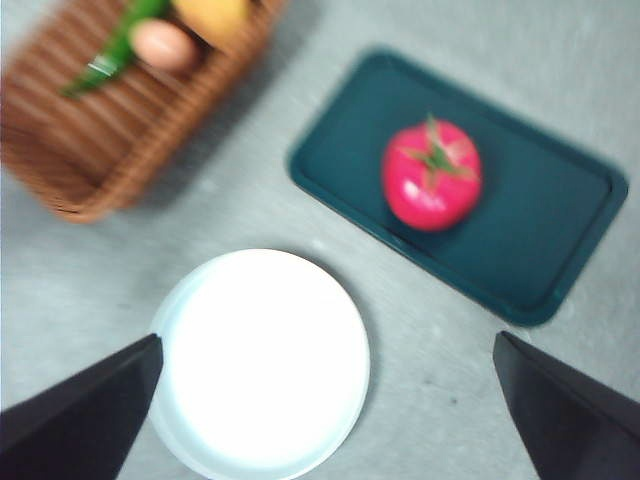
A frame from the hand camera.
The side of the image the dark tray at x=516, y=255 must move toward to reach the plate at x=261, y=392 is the left.
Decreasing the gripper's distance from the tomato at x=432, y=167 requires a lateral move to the right.
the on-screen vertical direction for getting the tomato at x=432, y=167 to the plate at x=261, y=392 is down
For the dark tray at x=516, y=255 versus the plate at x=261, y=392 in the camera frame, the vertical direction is up.
